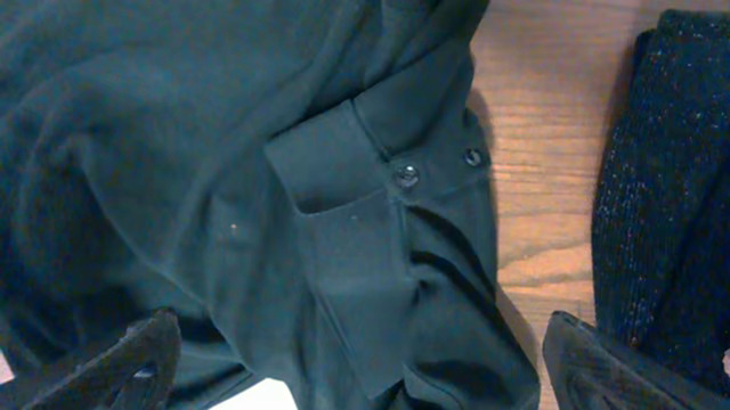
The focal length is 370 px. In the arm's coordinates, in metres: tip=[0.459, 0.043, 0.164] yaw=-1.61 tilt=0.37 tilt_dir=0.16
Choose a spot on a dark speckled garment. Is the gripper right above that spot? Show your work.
Dark speckled garment: at (673, 171)
Spot straight below the gripper: (380, 242)
Gap right in the image ≈ 0.183 m
Gap up in the image ≈ 0.048 m
Image right, in the arm's axes = (cos(yaw), sin(yaw)) = (cos(-1.61), sin(-1.61)) = (-0.039, -0.999)
Image up, in the arm's axes = (-sin(yaw), cos(yaw)) = (0.999, -0.039)
Move = gap right × image right + gap up × image up = 0.183 × (-0.039, -0.999) + 0.048 × (0.999, -0.039) = (0.041, -0.185) m
New position = tip + move = (0.459, 0.043) + (0.041, -0.185) = (0.500, -0.142) m
Length of the move = √(0.041² + (-0.185)²) = 0.189 m
Lined up (within 0.02 m)? 0.189 ≥ 0.02, so no
